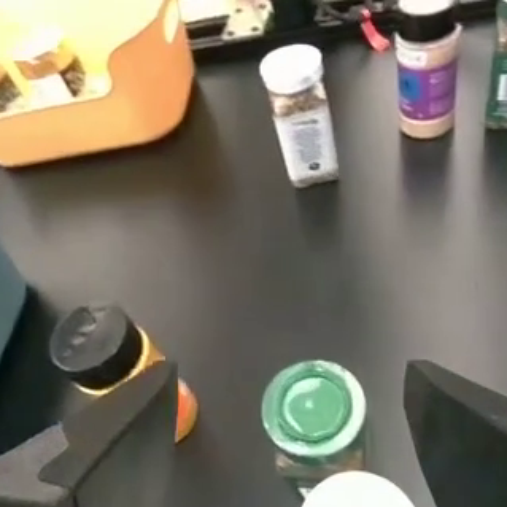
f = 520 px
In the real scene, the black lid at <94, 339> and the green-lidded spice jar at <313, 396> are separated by 12 cm, point to point.
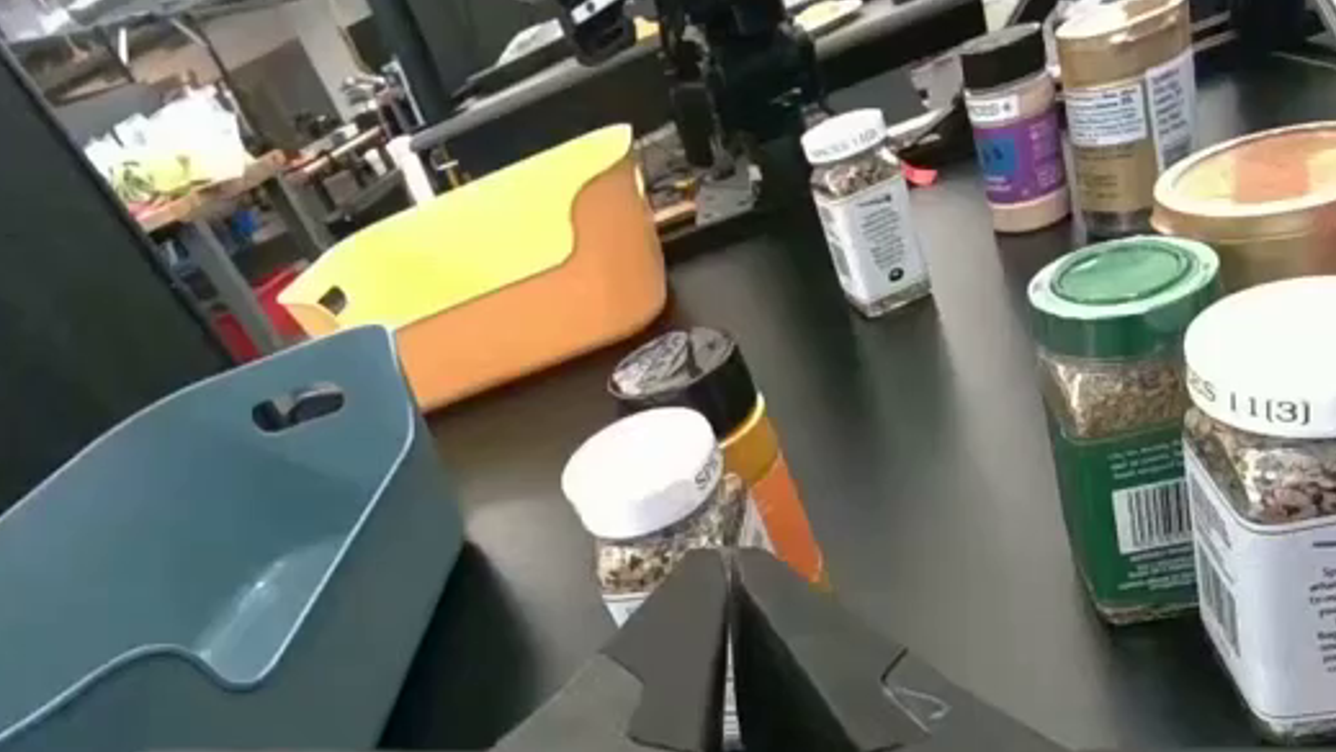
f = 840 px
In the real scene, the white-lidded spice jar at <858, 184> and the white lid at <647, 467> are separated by 29 cm, point to point.
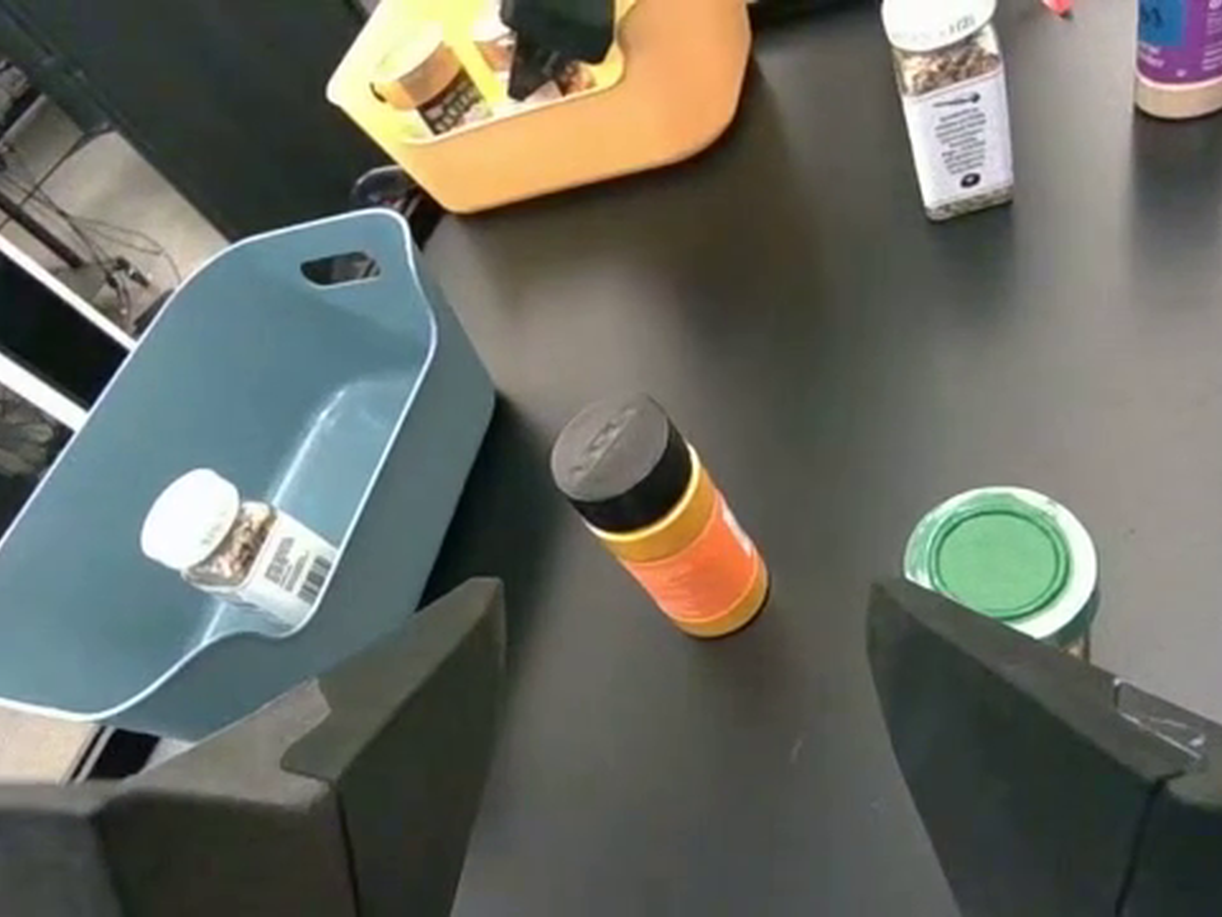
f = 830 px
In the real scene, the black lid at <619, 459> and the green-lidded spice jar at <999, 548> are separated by 12 cm, point to point.
